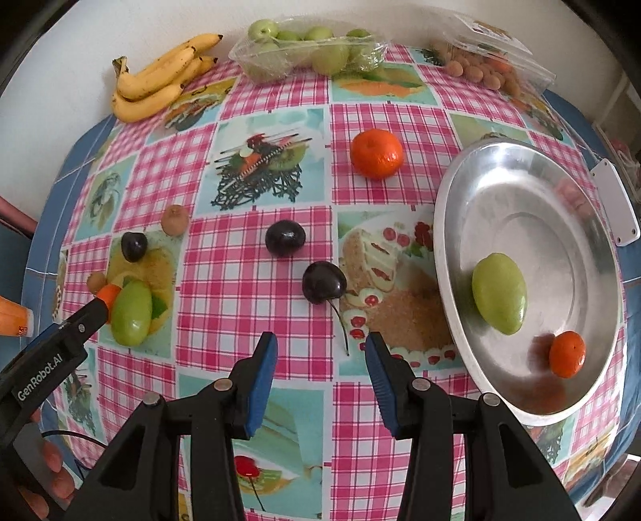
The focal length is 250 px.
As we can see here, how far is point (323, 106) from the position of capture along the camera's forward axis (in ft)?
0.673

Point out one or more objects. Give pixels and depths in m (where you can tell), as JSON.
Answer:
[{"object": "dark cherry", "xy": [323, 281], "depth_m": 0.147}, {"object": "green mango", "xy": [499, 293], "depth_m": 0.118}, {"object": "small tangerine", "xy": [567, 354]}, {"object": "steel plate", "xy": [453, 225], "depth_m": 0.157}]

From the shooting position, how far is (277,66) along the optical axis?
0.197m

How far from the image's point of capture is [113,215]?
211 millimetres

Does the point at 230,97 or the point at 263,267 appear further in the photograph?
the point at 230,97

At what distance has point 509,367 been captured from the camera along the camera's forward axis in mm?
132

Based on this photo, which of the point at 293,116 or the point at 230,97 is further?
the point at 230,97

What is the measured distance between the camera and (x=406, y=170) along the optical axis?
7.06 inches

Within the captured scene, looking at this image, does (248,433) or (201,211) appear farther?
(201,211)

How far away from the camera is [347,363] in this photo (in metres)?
0.150

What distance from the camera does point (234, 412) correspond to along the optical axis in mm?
65

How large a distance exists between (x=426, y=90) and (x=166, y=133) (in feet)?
1.048

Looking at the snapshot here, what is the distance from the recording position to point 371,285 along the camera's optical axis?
16.1 centimetres

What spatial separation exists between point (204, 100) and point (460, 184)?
0.322m

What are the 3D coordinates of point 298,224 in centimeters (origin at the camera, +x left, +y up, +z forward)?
(1.4, 3.4, 16.1)

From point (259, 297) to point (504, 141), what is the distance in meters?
0.240

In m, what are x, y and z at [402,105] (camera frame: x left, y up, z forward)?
(-0.085, 0.173, 0.196)

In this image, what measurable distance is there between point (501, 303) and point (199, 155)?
11.27 inches
